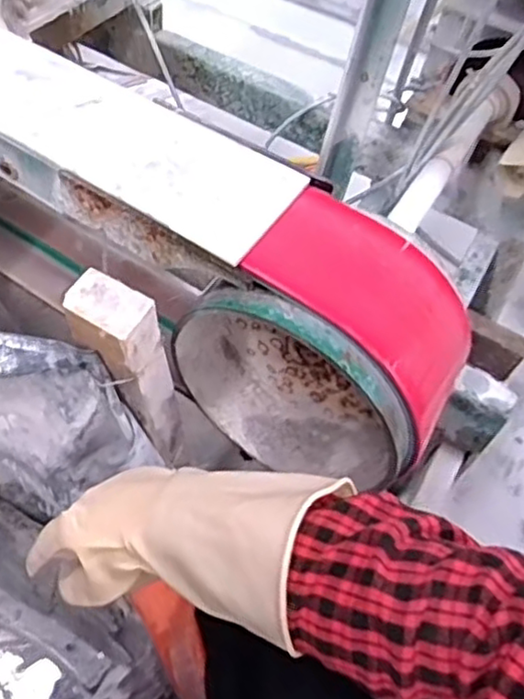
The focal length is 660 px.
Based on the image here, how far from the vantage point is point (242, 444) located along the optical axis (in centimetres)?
80.6

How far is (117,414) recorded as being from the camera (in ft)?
2.216

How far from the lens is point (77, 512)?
1.531ft

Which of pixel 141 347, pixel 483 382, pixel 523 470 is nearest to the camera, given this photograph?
pixel 141 347

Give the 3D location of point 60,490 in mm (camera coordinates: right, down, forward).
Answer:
(-244, 165, 806)

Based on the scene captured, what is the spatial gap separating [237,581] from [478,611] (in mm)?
124

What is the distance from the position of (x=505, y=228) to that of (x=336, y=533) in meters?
0.951

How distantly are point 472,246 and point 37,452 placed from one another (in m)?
0.857

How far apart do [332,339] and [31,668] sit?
2.541ft

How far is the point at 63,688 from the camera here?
3.425ft

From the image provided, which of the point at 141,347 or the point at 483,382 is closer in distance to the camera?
the point at 141,347

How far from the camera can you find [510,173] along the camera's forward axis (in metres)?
1.043

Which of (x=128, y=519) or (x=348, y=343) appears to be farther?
(x=348, y=343)

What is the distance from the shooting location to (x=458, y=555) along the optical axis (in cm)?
35.1

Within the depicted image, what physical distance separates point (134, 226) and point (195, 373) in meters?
0.212

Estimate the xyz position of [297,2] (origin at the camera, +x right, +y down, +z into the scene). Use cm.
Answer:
(13.1, -124.7, 225.7)

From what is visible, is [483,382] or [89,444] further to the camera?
[483,382]

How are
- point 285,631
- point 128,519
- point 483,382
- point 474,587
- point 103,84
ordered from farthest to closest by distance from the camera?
point 483,382, point 103,84, point 128,519, point 285,631, point 474,587

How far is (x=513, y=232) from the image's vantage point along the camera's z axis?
119.1cm

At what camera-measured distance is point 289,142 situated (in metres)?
1.267

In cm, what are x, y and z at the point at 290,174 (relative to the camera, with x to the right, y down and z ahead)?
(2.9, -18.4, 67.8)

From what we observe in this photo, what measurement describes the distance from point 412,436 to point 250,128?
0.846 meters

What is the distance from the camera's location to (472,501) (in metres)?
1.340
